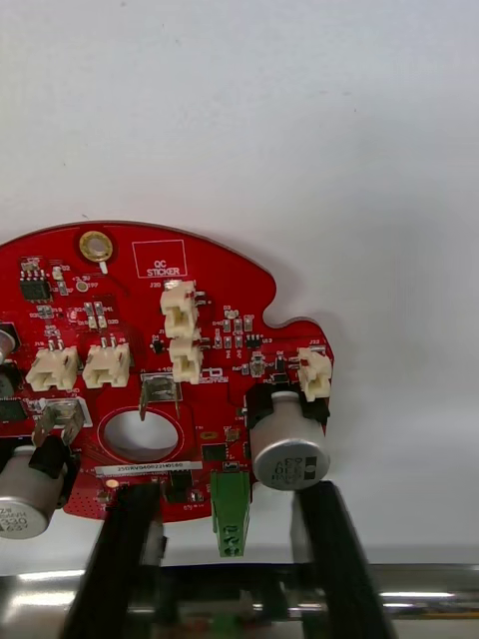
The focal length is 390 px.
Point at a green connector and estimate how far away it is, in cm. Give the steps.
Location: (231, 515)
Endpoints: (230, 471), (230, 557)
Span in the image = 557 - 471 = 86 px
Physical span ≈ 2.1 cm
Distance from the camera = focal length × physical span / span in the image = 390 × 2.1 / 86 = 9.5 cm
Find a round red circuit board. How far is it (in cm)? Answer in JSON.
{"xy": [150, 370], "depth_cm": 8.6}
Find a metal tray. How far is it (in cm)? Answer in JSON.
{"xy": [419, 602], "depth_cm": 12.4}
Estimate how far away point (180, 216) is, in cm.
8.5
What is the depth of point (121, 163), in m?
0.080
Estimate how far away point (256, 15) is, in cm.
7.2
